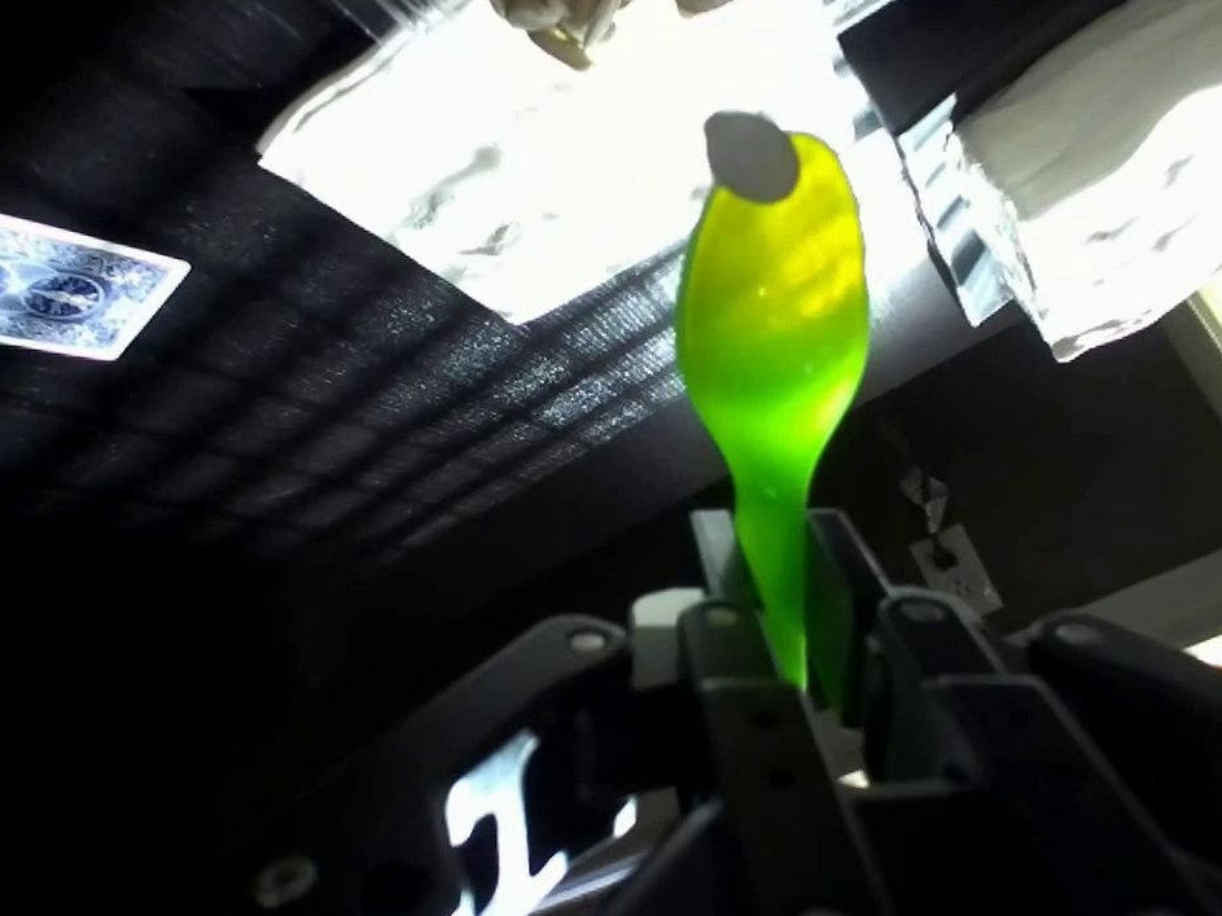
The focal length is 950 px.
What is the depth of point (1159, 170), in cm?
32.6
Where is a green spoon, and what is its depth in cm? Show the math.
Pixel: (770, 307)
Edge pixels: (686, 387), (844, 412)
Apparent size = sqrt((844 - 686)^2 + (412 - 387)^2) = 160 px
Actual size ≈ 2.6 cm
Distance = focal length * actual size / apparent size = 950 * 2.6 / 160 = 15.4 cm
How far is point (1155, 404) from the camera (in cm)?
90.4
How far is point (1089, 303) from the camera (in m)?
0.400
